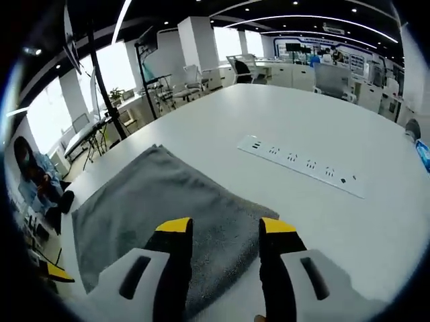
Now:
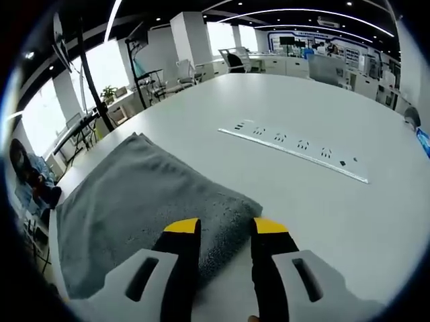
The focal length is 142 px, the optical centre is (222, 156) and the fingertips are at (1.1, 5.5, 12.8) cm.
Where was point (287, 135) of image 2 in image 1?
[298, 154]
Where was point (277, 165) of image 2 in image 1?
[288, 182]
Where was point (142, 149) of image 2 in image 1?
[165, 162]
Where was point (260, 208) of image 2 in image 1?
[277, 216]
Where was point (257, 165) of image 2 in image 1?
[272, 182]
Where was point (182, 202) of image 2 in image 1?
[212, 214]
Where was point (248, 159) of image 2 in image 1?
[264, 177]
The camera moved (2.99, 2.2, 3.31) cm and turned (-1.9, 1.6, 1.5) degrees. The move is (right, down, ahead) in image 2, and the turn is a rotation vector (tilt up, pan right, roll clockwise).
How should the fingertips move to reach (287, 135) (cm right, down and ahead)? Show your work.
Same point in image 1: (298, 154)
Lens distortion: too large to triangulate
Depth by eye ≈ 23.4 cm
Right of the camera ≈ 11.7 cm
Down from the camera ≈ -3.8 cm
Offset = (right, down, depth) − fingertips = (11.7, -3.8, 23.4) − (1.1, 5.5, 12.8) = (10.6, -9.3, 10.6) cm
Between the fingers? no
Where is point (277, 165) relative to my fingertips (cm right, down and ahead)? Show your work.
Same point in image 1: (288, 182)
Lens distortion: too large to triangulate
Depth by eye ≈ 18.7 cm
Right of the camera ≈ 7.6 cm
Down from the camera ≈ 1.3 cm
Offset = (right, down, depth) − fingertips = (7.6, 1.3, 18.7) − (1.1, 5.5, 12.8) = (6.5, -4.2, 5.9) cm
Between the fingers? no
